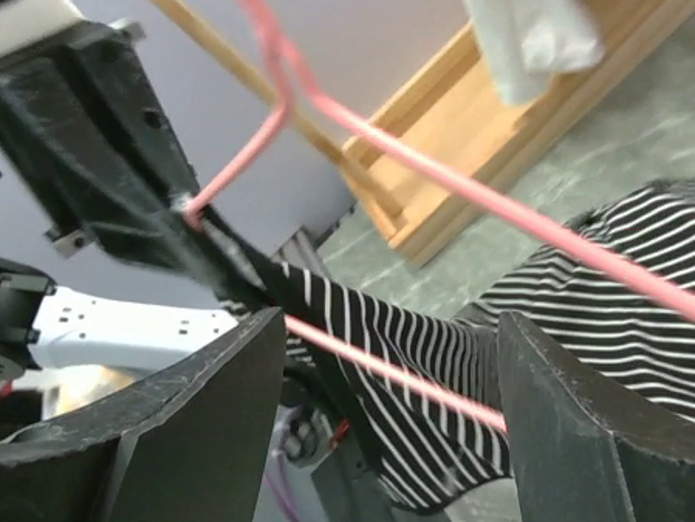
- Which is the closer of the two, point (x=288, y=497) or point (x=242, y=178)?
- Looks like point (x=288, y=497).
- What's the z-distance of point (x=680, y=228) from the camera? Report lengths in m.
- About 0.388 metres from the camera.
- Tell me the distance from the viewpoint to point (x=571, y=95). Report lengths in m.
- It's 0.641 metres away.
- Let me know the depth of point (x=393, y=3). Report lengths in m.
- I'd estimate 0.767 metres.
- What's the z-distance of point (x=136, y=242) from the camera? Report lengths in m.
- About 0.292 metres.
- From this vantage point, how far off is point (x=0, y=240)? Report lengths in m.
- 0.781 metres, roughly.
